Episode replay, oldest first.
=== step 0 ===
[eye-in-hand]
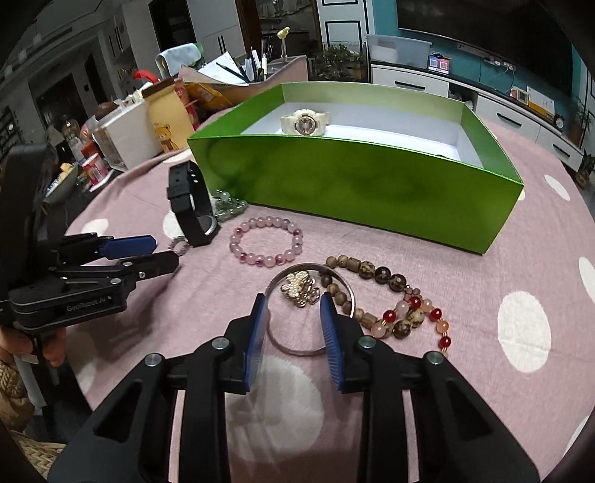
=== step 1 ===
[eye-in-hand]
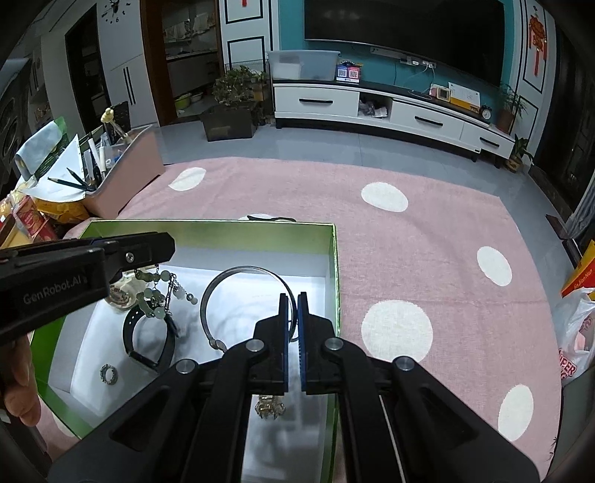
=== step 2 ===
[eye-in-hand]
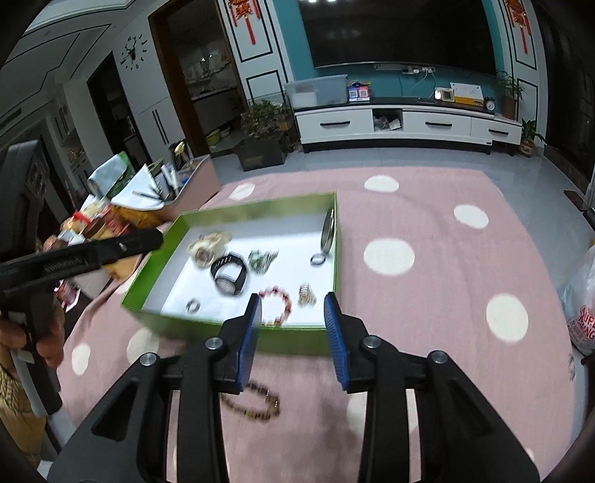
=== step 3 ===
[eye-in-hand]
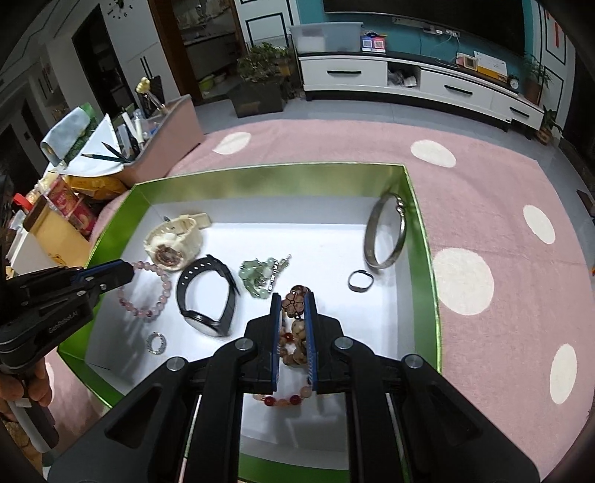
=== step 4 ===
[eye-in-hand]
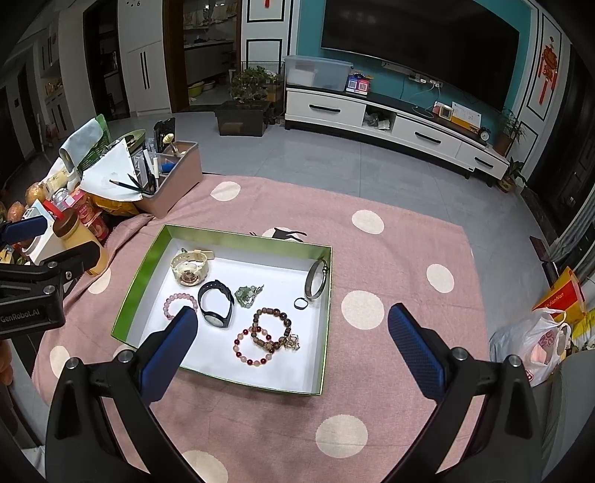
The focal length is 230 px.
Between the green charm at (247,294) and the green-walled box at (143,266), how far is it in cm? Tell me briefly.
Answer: 16.9 centimeters or so.
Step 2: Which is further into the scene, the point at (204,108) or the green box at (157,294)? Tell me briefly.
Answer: Looks like the point at (204,108).
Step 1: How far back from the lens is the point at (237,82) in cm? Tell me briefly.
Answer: Estimated at 140.1 centimeters.
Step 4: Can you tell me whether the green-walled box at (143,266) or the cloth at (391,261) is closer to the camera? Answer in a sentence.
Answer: That's the green-walled box.
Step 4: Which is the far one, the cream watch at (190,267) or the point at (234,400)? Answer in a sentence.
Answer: That would be the cream watch at (190,267).
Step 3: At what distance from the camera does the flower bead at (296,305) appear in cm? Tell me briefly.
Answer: 12.8 centimeters from the camera.
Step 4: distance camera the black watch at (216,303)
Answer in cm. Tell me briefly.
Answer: 33.5 centimeters, roughly.
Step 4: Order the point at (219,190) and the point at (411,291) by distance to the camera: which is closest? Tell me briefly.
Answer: Looks like the point at (411,291).
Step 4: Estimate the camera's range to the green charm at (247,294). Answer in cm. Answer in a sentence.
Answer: Its depth is about 34.3 centimeters.
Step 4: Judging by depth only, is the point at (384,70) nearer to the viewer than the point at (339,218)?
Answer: no
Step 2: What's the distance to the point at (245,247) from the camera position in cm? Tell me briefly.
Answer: Estimated at 38.0 centimeters.
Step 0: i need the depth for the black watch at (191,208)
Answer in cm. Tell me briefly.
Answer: About 16.6 centimeters.
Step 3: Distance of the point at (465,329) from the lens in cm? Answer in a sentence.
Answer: The point at (465,329) sits about 13.9 centimeters away.
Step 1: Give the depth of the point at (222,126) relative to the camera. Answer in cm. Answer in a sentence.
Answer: That's 143.7 centimeters.
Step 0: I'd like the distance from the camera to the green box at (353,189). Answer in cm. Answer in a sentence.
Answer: It's 15.7 centimeters away.
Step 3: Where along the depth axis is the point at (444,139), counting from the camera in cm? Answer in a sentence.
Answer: I'd say 28.9 centimeters.
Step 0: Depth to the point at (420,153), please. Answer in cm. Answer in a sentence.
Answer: It's about 11.3 centimeters away.
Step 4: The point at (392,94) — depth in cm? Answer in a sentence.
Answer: It's about 151.0 centimeters away.
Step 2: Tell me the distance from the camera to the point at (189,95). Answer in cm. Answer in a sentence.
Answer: Its depth is about 215.6 centimeters.
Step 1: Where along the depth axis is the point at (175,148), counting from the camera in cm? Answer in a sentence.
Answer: It's roughly 151.2 centimeters from the lens.
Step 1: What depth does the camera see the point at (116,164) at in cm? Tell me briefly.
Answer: About 27.7 centimeters.
